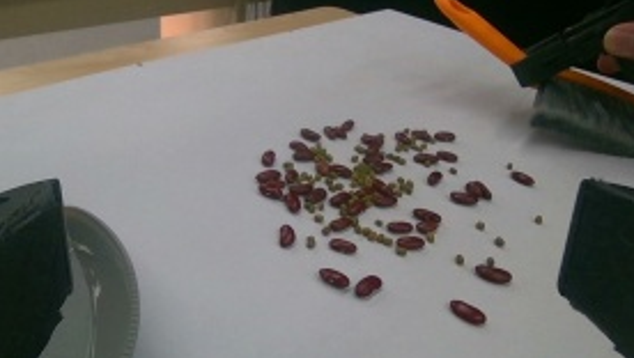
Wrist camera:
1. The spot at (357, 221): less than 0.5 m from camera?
Yes.
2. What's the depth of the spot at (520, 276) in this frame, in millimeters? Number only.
274
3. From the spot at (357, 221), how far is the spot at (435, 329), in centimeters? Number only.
7.9
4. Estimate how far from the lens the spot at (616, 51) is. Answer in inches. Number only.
14.7
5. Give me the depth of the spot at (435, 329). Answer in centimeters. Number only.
23.4
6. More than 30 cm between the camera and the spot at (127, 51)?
Yes.
